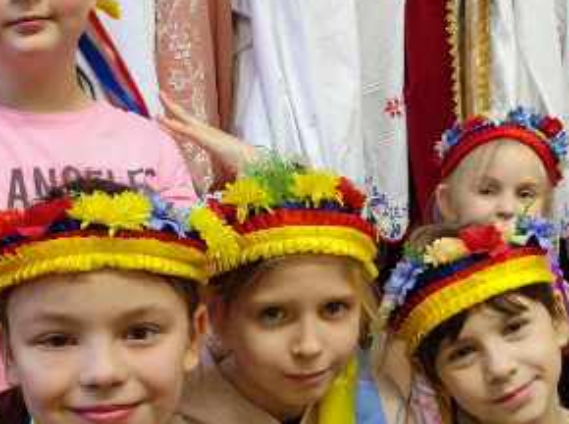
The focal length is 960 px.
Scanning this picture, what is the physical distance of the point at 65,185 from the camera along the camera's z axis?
40.4 inches

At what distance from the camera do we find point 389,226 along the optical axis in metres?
1.99

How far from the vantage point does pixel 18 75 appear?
4.27ft

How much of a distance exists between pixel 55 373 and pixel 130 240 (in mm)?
147

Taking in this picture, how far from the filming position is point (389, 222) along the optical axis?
6.55ft

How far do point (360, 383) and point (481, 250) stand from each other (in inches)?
10.5

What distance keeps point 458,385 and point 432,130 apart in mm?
960

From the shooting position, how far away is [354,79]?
6.35 ft

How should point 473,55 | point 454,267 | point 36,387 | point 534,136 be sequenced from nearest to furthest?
point 36,387 < point 454,267 < point 534,136 < point 473,55

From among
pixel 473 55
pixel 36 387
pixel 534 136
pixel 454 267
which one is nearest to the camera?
pixel 36 387

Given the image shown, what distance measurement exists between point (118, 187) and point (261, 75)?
3.31 ft

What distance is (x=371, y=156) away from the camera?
2.03 m

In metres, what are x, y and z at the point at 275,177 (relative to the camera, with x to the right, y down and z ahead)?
(-0.01, -0.04, 1.21)

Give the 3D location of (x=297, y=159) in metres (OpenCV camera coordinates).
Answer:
(0.02, -0.07, 1.31)

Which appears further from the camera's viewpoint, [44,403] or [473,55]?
[473,55]

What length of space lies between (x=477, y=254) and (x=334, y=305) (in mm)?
192

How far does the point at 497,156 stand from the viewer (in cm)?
169

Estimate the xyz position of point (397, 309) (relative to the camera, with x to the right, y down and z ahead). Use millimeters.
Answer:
(149, 128, 1253)

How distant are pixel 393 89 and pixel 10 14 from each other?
96 centimetres

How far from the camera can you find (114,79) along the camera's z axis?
157 centimetres

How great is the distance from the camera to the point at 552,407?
1.23 metres

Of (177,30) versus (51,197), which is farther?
(177,30)

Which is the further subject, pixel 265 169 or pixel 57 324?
pixel 265 169
